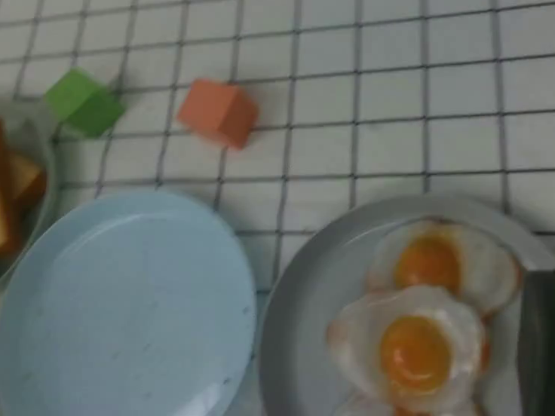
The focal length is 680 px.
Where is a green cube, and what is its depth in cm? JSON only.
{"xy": [85, 105], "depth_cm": 49.7}
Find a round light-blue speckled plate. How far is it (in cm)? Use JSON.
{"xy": [126, 328], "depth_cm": 44.6}
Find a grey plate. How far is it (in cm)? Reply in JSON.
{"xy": [303, 386], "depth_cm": 39.5}
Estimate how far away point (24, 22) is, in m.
0.603
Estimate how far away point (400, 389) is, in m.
0.367
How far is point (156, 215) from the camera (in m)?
0.472
